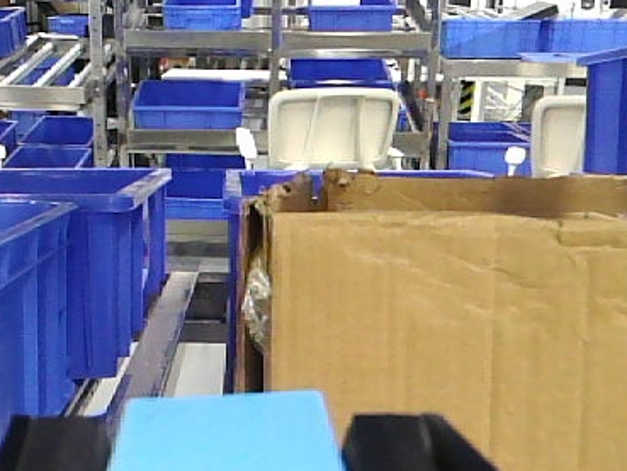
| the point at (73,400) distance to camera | 71 cm |
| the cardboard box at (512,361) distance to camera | 40 cm |
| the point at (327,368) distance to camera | 41 cm |
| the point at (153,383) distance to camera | 69 cm |
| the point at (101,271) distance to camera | 70 cm |
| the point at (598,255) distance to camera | 39 cm |
